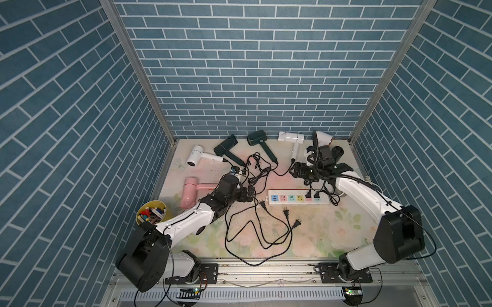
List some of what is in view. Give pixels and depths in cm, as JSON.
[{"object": "dark green slim hair dryer", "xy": [222, 149], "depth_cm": 111.8}]
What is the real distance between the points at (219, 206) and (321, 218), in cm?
53.6
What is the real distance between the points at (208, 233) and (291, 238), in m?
0.37
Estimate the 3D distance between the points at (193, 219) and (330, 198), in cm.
66.9
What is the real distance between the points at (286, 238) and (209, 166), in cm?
57.2
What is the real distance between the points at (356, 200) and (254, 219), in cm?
49.0
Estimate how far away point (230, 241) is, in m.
0.83
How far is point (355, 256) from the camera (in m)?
0.62
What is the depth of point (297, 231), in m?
0.86
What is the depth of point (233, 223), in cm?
88.4
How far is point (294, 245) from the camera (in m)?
0.82
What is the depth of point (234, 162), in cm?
110.7
